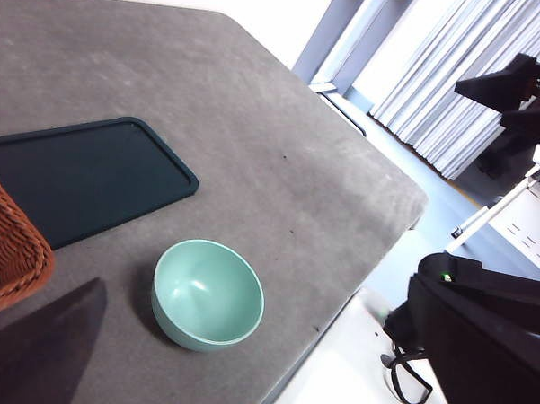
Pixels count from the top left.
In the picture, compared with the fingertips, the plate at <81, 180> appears higher.
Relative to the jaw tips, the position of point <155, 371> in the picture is lower.
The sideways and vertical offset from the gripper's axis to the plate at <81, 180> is 216 mm to the left and 94 mm down.
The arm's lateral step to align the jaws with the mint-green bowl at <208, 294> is 58 mm to the left.
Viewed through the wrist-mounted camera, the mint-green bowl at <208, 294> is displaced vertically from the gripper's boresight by 205 mm down.
